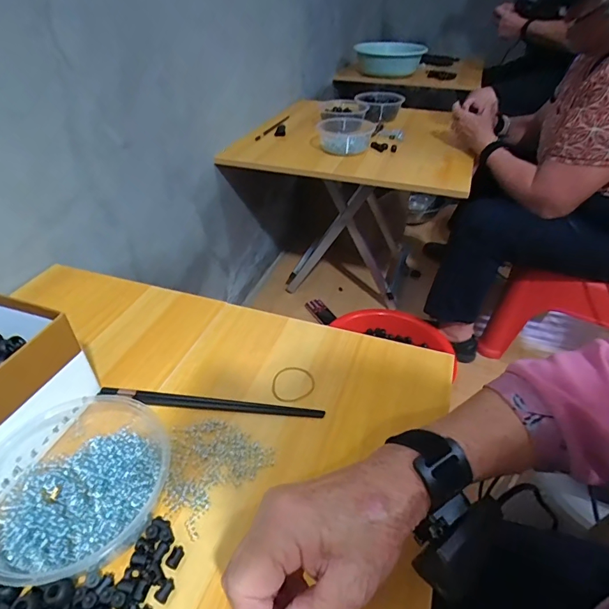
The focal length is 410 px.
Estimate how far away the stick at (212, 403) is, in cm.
43.3
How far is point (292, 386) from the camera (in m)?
0.45
